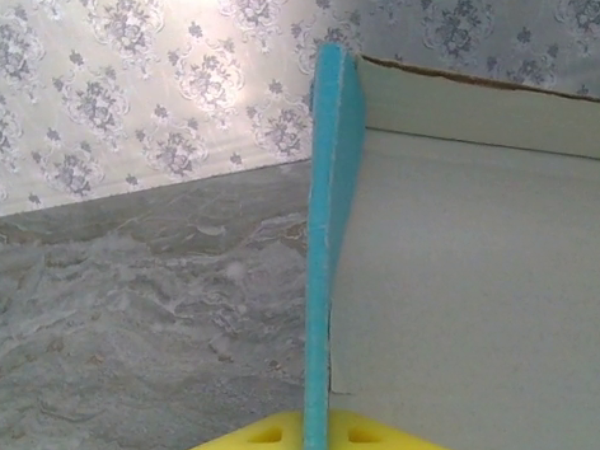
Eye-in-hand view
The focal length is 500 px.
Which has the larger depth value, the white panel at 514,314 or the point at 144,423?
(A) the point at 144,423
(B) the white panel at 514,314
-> (A) the point at 144,423
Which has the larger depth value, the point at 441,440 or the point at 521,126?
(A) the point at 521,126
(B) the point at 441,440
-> (A) the point at 521,126
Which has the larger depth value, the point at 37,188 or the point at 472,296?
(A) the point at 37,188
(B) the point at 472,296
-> (A) the point at 37,188
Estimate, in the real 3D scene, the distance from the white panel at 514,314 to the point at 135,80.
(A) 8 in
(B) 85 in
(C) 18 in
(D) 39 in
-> (C) 18 in
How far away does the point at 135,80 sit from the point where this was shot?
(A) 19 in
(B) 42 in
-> (A) 19 in
